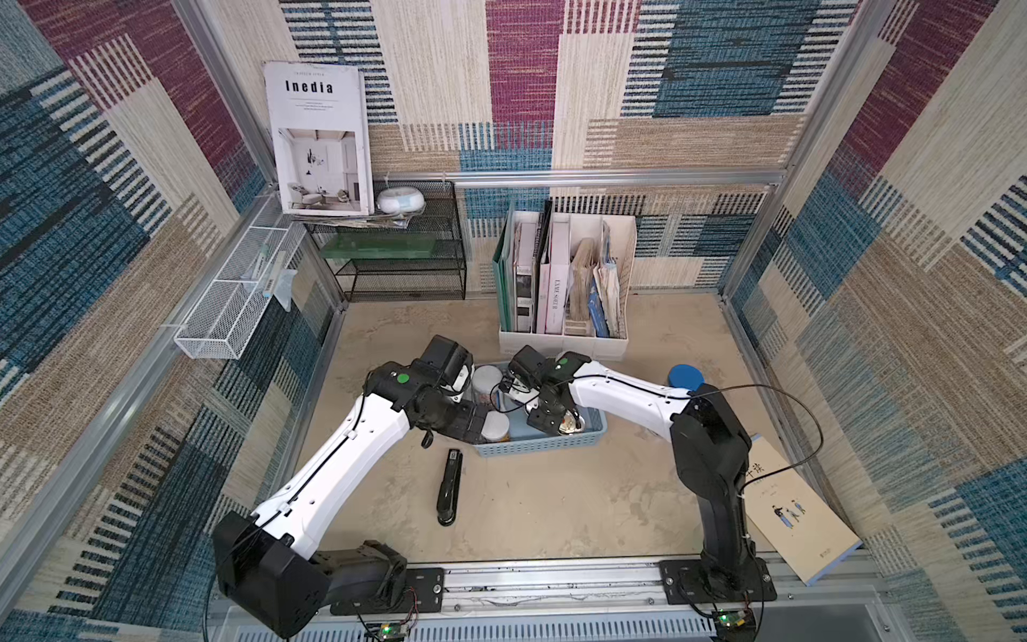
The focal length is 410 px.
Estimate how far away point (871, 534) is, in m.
0.781
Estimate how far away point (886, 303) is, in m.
0.729
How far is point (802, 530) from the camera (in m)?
0.815
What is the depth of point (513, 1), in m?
0.707
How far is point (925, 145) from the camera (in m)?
0.650
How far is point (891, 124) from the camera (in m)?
0.708
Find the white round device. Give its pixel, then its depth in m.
(397, 200), 0.876 m
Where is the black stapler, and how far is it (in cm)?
(448, 497), 81.9 cm
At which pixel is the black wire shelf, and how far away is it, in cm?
(410, 245), 104.8 cm
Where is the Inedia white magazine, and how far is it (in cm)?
(319, 112), 77.4 cm
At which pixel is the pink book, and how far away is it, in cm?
(553, 289), 97.7 cm
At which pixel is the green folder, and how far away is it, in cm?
(503, 260), 86.7 cm
